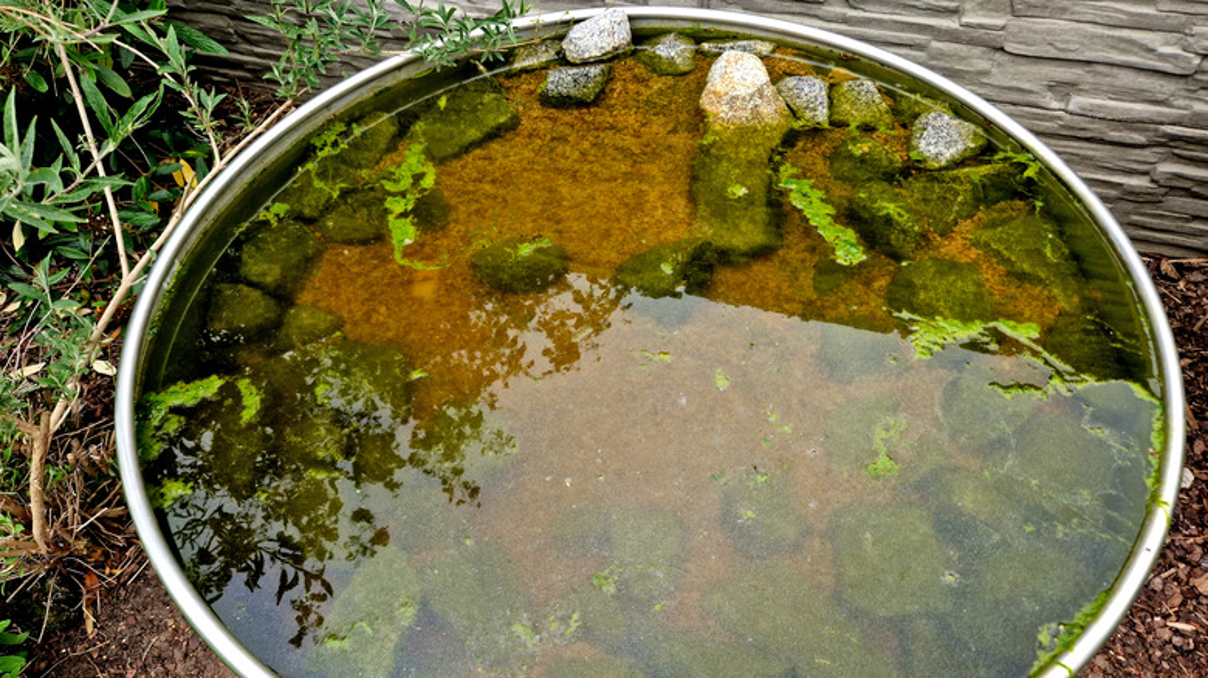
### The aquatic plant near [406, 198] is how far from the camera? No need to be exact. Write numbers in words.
one hundred thirty-six centimetres

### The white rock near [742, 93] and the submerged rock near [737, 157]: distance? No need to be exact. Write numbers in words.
nine centimetres

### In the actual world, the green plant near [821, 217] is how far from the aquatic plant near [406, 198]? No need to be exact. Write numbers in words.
fifty-two centimetres

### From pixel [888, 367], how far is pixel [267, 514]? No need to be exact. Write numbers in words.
seventy centimetres

